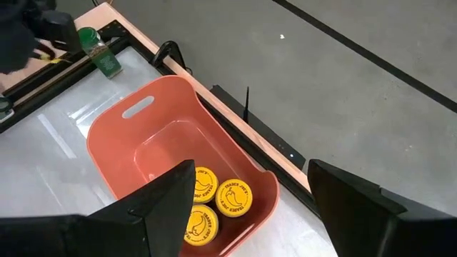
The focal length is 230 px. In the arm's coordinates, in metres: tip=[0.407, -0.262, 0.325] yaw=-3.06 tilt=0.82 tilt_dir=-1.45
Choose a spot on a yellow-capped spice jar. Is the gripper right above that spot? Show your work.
Yellow-capped spice jar: at (233, 195)
Where the gripper would land: (245, 221)
Error right in the picture: about -0.017 m
Error up in the picture: about 0.029 m
Picture right, in the arm's axes = (cos(yaw), sin(yaw)) = (cos(-3.06), sin(-3.06)) = (-0.997, -0.082)
Picture up, in the arm's axes = (-sin(yaw), cos(yaw)) = (0.082, -0.997)
Move = error right * picture right + error up * picture up = -0.017 * (-0.997, -0.082) + 0.029 * (0.082, -0.997) = (0.019, -0.028) m
New position = tip + move = (0.407, -0.262) + (0.019, -0.028) = (0.426, -0.290) m
Length of the move = sqrt(0.019^2 + (-0.028)^2) = 0.034 m
Lined up (within 0.02 m)? 0.034 >= 0.02, so no
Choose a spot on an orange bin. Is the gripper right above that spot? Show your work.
Orange bin: at (158, 130)
Where the gripper would land: (245, 221)
Error right in the picture: about -0.172 m
Error up in the picture: about 0.172 m
Picture right, in the arm's axes = (cos(yaw), sin(yaw)) = (cos(-3.06), sin(-3.06)) = (-0.997, -0.082)
Picture up, in the arm's axes = (-sin(yaw), cos(yaw)) = (0.082, -0.997)
Move = error right * picture right + error up * picture up = -0.172 * (-0.997, -0.082) + 0.172 * (0.082, -0.997) = (0.186, -0.157) m
New position = tip + move = (0.407, -0.262) + (0.186, -0.157) = (0.593, -0.419) m
Length of the move = sqrt(0.186^2 + (-0.157)^2) = 0.243 m
Lined up (within 0.02 m)? 0.243 >= 0.02, so no
